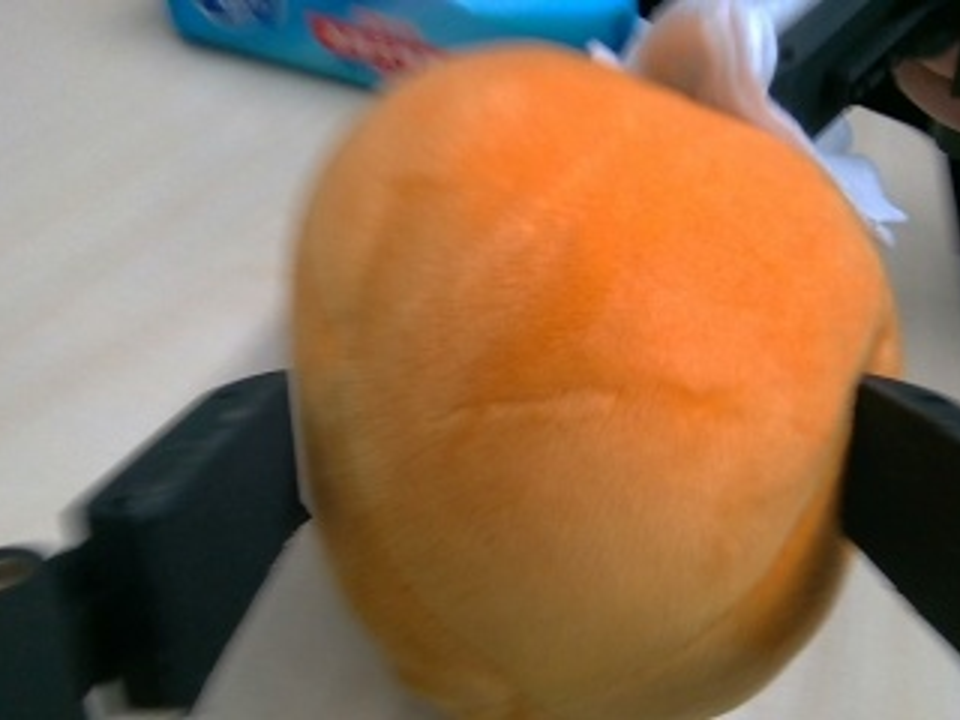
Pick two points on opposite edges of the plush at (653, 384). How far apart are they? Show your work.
Physical size: about 7.5 cm
Edge pixels: (295, 384), (853, 384)
Size in the image = 853 - 295 = 558 px
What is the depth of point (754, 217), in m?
0.084
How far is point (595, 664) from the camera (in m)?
0.087
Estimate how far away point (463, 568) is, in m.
0.077
